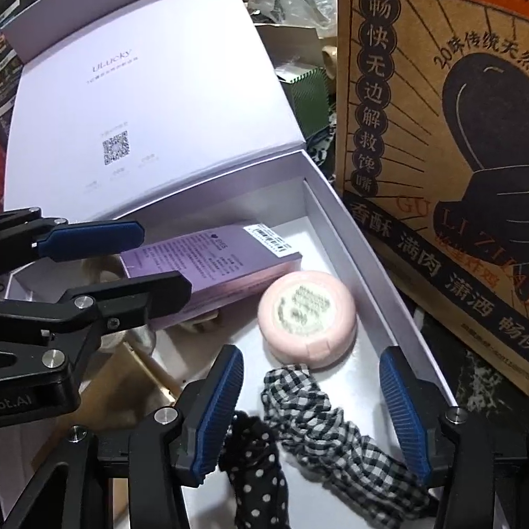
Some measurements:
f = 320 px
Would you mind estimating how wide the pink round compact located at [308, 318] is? Approx. 4.8 centimetres
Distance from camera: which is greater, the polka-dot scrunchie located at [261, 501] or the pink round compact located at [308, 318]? The pink round compact
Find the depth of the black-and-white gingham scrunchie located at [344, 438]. Approx. 11.6 centimetres
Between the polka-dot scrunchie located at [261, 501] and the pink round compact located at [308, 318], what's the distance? Approx. 8.7 centimetres
